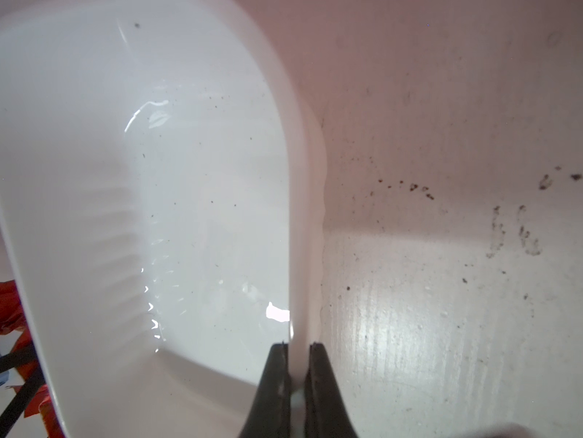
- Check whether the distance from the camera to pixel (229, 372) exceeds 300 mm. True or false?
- False.
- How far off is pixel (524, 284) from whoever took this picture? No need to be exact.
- The range from the camera to pixel (524, 284) is 102 mm.
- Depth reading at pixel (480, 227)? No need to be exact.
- The camera is separated from pixel (480, 227) by 104 mm.
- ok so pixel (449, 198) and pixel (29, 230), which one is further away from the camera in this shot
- Given pixel (449, 198) and pixel (29, 230), the farther one from the lens is pixel (29, 230).
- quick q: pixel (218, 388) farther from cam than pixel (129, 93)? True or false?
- True.
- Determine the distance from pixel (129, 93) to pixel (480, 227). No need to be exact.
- Measured point to point, pixel (129, 93) and pixel (480, 227) are 200 mm apart.
